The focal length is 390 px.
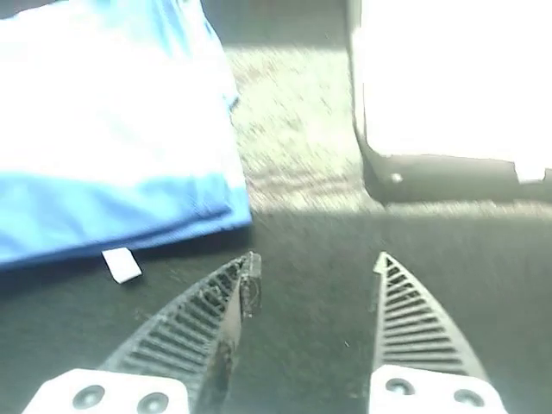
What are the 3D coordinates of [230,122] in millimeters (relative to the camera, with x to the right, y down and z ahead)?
(-27, -51, 251)

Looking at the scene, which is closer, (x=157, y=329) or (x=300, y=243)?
(x=157, y=329)

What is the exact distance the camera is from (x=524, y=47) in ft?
0.819

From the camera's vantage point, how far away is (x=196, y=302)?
0.105 m

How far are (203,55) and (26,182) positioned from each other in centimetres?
13.5

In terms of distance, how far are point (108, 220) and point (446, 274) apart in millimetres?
206

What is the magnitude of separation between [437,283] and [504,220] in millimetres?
58

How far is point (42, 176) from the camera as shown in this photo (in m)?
0.238

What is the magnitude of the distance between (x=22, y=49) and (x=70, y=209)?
4.33 inches

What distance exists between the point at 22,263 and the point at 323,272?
0.180 m

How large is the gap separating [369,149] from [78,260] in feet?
0.628

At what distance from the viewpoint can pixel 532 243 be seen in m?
0.241

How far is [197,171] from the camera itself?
0.795 feet

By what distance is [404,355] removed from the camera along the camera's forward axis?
89 mm

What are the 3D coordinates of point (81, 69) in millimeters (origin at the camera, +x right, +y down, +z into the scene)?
(-122, -84, 251)

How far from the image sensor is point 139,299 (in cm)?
23.5

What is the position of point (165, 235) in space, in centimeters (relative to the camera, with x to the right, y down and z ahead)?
(-6.4, 2.1, 23.6)

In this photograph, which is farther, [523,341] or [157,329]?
[523,341]

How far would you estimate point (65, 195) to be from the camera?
23.7 cm

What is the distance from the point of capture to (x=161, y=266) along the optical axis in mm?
238

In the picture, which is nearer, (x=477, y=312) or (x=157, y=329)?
(x=157, y=329)
